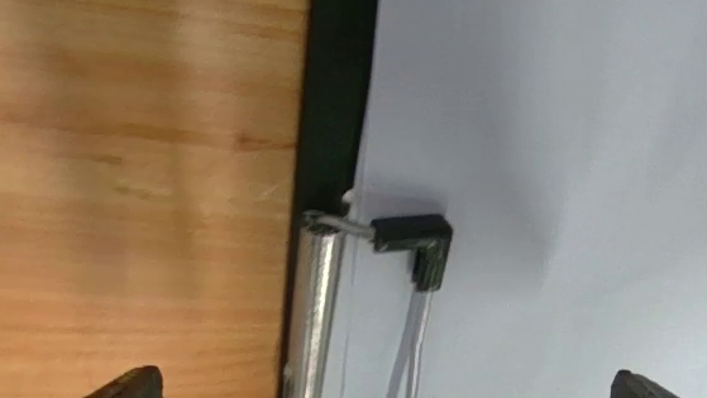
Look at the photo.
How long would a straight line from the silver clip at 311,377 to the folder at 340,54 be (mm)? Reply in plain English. In the real scene, the silver clip at 311,377 and the folder at 340,54 are separated by 76 millimeters, point to point.
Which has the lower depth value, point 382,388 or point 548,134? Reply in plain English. Between point 382,388 and point 548,134, the one that comes first in depth is point 548,134.
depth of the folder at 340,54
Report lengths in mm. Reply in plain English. The folder at 340,54 sits 141 millimeters from the camera.
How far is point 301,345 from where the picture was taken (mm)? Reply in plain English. The z-distance from the camera to point 301,345 is 177 millimeters.
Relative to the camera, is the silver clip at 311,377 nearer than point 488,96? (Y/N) N
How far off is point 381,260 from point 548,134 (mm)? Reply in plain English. The estimated distance from point 381,260 to point 548,134 is 41 millimeters.
